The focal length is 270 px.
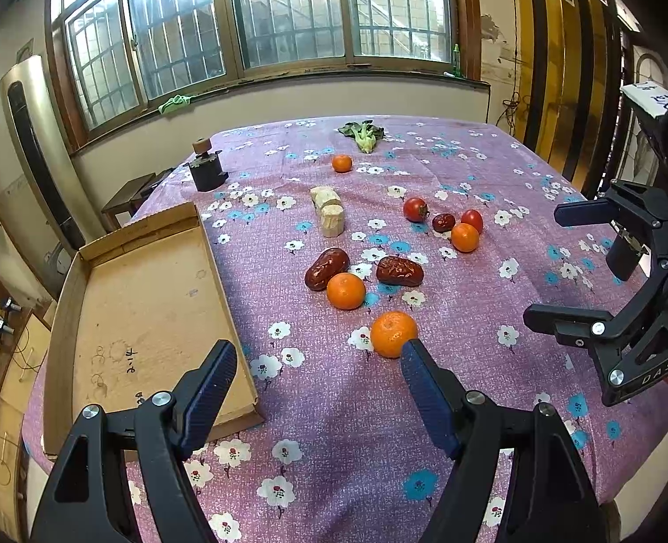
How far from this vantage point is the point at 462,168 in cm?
44.1

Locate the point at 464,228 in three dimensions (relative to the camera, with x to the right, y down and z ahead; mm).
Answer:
(146, -47, 274)

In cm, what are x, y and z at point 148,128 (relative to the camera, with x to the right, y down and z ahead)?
(-108.9, -86.2, 116.9)

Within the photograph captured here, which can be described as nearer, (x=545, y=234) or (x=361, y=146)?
(x=545, y=234)

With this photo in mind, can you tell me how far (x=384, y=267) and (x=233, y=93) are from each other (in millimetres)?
1399

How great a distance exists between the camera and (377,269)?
0.814 feet

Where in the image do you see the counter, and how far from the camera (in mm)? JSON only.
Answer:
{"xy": [485, 168], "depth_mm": 444}

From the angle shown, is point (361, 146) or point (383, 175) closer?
point (383, 175)

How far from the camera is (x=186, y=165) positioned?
0.530m

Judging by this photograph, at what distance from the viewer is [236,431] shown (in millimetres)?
159

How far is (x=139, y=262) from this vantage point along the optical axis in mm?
292

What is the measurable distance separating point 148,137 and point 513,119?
217.9 cm

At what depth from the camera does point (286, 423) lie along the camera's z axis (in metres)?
0.167

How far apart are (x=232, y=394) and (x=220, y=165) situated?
39.8 cm

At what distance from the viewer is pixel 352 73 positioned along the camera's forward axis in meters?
1.092

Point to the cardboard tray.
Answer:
[63,300]

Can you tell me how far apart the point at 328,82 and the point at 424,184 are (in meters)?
1.120

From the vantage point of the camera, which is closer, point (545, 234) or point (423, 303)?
point (423, 303)

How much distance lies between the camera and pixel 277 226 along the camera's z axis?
1.103 ft
